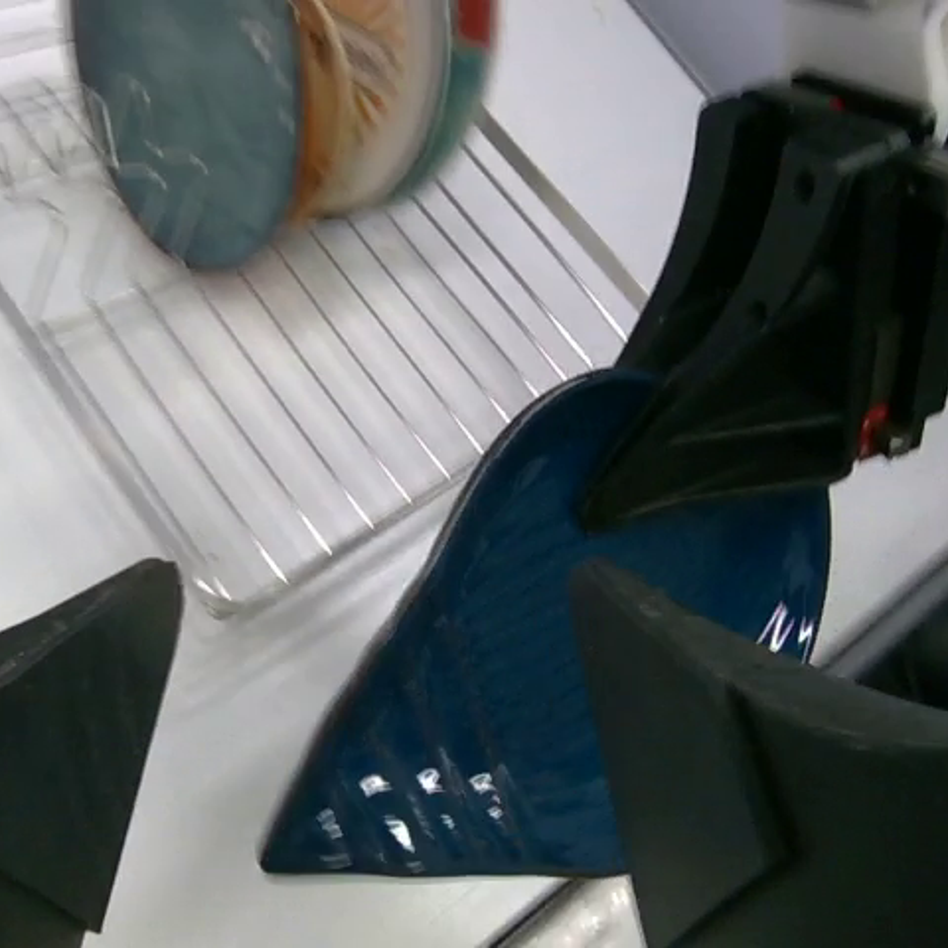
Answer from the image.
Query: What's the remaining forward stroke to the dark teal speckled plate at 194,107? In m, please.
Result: 0.329 m
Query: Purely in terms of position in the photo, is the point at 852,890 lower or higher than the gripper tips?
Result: lower
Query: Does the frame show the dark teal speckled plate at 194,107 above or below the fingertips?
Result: above
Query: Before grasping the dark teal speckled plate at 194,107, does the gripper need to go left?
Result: yes
